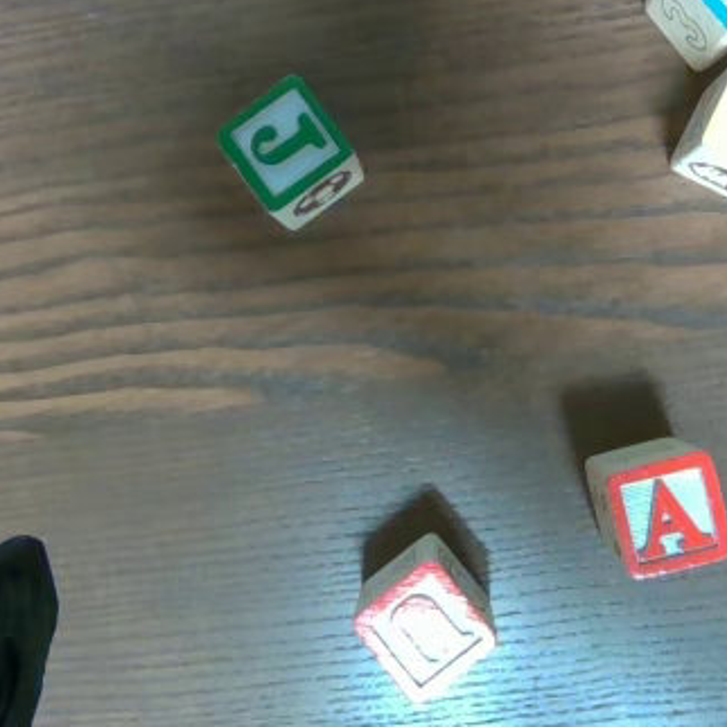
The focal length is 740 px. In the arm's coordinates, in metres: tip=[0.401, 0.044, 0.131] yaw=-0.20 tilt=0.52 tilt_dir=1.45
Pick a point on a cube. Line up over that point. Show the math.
Cube: at (662, 513)
Spot straight below the gripper: (414, 457)
Offset right in the image ≈ 0.068 m
Offset up in the image ≈ -0.010 m
Image right, in the arm's axes = (cos(yaw), sin(yaw)) = (cos(-0.20), sin(-0.20)) = (0.980, -0.199)
Image up, in the arm's axes = (-sin(yaw), cos(yaw)) = (0.199, 0.980)
Move = offset right × image right + offset up × image up = 0.068 × (0.980, -0.199) + (-0.010) × (0.199, 0.980) = (0.065, -0.023) m
Goal = tip + move = (0.401, 0.044) + (0.065, -0.023) = (0.466, 0.021) m
Length of the move = √(0.065² + (-0.023)²) = 0.069 m
Lined up already (within 0.02 m)? 0.069 ≥ 0.02, so no
